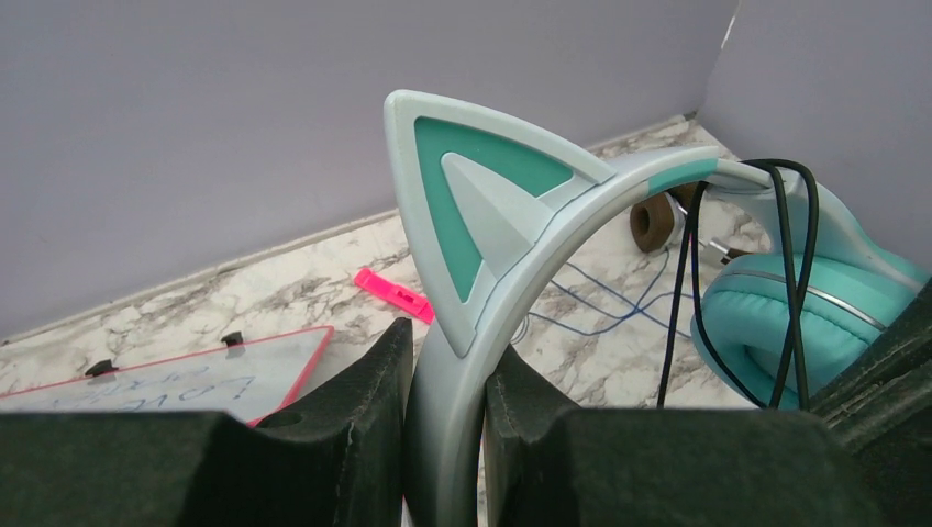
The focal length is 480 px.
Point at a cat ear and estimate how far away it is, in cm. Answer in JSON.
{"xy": [490, 175], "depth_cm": 10.6}
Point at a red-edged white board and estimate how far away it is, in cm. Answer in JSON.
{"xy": [244, 379], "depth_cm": 40.1}
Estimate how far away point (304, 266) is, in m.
0.668
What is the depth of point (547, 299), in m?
0.621
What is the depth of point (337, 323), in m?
0.609
